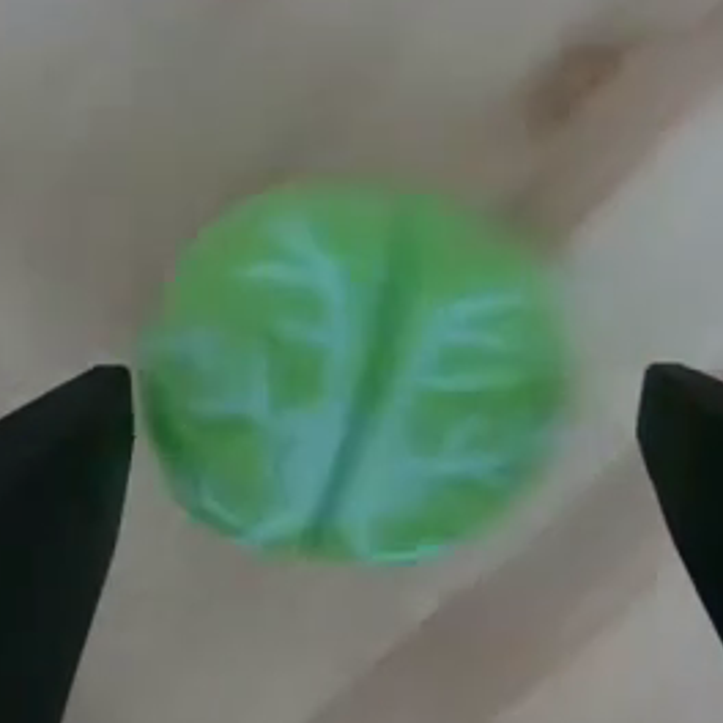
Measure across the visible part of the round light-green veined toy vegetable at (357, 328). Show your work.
True span ≈ 4.3 cm
Edges: (334, 556), (371, 191)
Apparent span = √((371 - 334)² + (556 - 191)²) = 367 px
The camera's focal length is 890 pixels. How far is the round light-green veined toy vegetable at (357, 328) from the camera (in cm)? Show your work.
Distance = focal length × true span / apparent span = 890 × 4.3 / 367 = 10.4 cm
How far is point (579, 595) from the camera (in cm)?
15.6
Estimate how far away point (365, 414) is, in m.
0.099
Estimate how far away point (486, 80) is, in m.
0.127
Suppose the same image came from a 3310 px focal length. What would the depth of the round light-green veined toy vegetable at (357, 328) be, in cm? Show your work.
Distance = focal length × true span / apparent span = 3310 × 4.3 / 367 = 38.8 cm
